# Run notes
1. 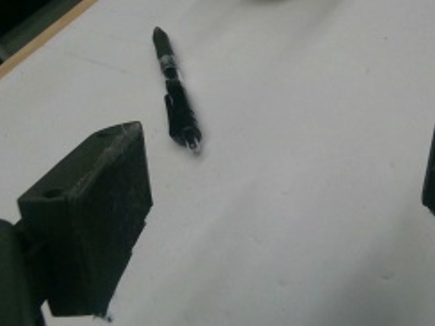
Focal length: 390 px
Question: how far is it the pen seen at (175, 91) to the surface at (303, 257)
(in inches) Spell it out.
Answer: Five inches

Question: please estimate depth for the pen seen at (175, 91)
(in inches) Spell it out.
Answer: Nine inches

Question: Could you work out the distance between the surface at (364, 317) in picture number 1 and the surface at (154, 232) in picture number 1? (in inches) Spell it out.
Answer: Four inches

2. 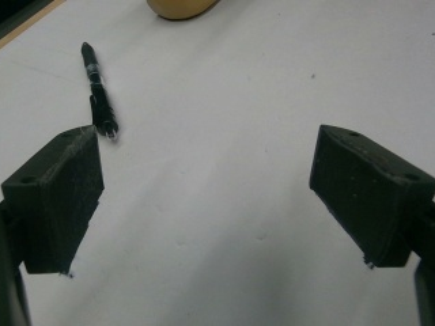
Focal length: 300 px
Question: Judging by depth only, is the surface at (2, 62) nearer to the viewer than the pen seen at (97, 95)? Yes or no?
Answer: No

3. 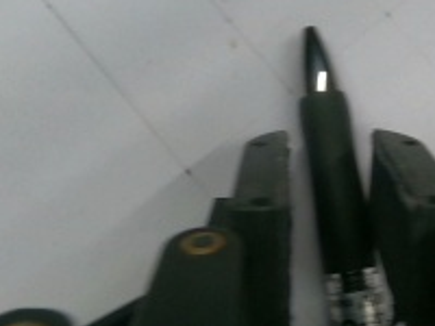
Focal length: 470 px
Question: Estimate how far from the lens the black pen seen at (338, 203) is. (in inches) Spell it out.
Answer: Four inches

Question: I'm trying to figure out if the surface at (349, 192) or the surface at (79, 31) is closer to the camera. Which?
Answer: The surface at (349, 192)

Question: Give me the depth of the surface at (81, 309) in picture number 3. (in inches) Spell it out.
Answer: Four inches

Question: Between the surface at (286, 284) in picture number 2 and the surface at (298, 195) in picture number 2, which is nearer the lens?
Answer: The surface at (286, 284) in picture number 2

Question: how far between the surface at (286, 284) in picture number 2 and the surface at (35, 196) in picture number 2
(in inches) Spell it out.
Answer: Four inches

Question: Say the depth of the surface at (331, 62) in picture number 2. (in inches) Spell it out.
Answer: Seven inches

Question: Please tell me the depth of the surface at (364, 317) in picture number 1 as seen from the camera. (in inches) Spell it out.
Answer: Five inches

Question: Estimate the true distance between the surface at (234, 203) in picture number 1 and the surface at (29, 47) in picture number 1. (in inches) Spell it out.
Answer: Sixteen inches

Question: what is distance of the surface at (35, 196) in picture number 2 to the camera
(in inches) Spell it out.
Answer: Three inches

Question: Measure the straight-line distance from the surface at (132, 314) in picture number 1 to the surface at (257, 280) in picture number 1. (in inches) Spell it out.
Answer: Two inches

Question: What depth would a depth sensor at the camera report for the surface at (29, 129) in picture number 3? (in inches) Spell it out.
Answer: Five inches

